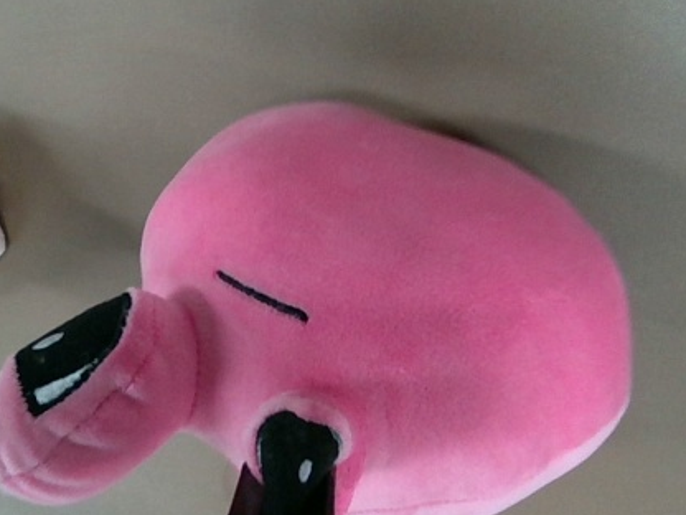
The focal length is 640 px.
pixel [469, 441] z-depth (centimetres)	16.1
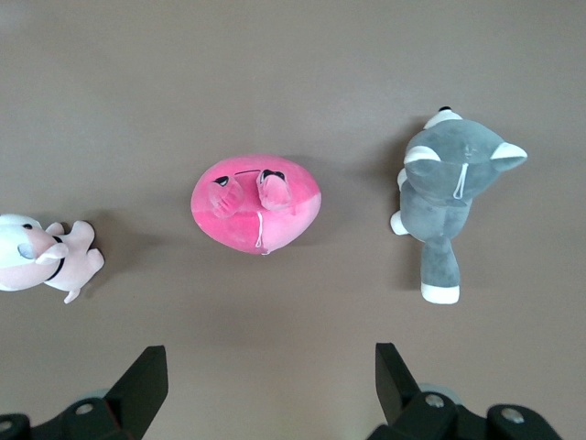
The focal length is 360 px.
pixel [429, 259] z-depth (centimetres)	51.3
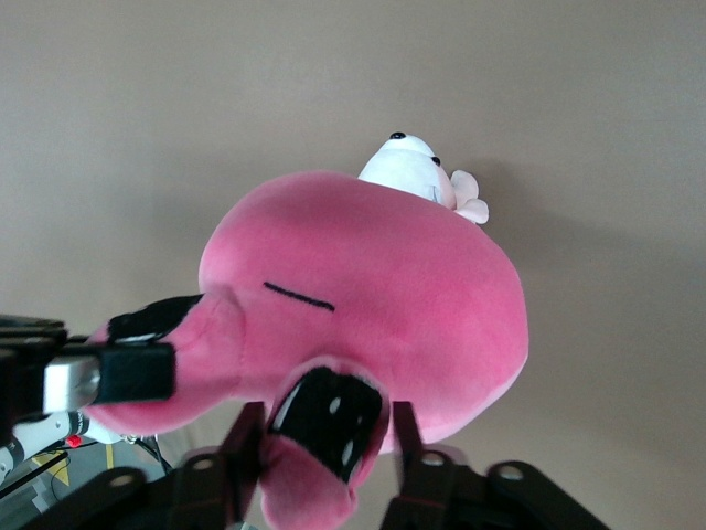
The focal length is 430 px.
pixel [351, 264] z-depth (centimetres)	17.3
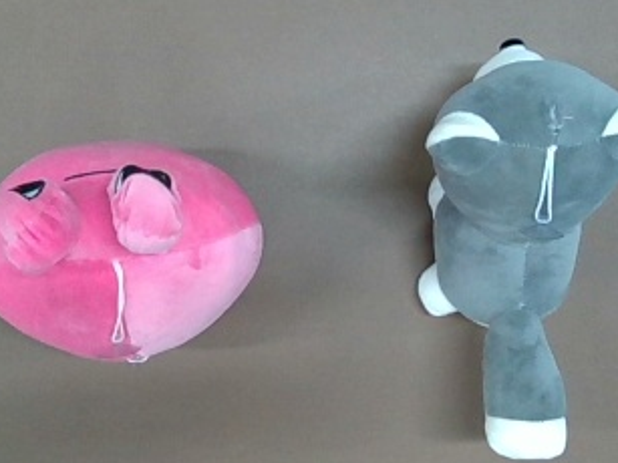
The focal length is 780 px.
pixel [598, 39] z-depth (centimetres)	59.1
